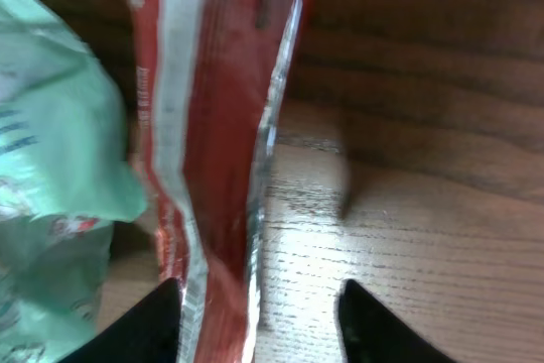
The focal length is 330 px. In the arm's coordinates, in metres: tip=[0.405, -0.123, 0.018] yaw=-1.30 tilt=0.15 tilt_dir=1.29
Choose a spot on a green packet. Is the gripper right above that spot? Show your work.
Green packet: at (36, 185)
Going straight down, the gripper lands at: (264, 248)
Offset right in the image ≈ -0.045 m
Offset up in the image ≈ 0.039 m
Image right, in the arm's axes = (cos(yaw), sin(yaw)) = (cos(-1.30), sin(-1.30)) = (0.267, -0.964)
Image up, in the arm's axes = (-sin(yaw), cos(yaw)) = (0.964, 0.267)
Move = offset right × image right + offset up × image up = -0.045 × (0.267, -0.964) + 0.039 × (0.964, 0.267) = (0.026, 0.054) m
Target = tip + move = (0.405, -0.123) + (0.026, 0.054) = (0.431, -0.069) m
Distance to move = √(0.026² + 0.054²) = 0.060 m
Lined up (within 0.02 m)? 0.060 ≥ 0.02, so no
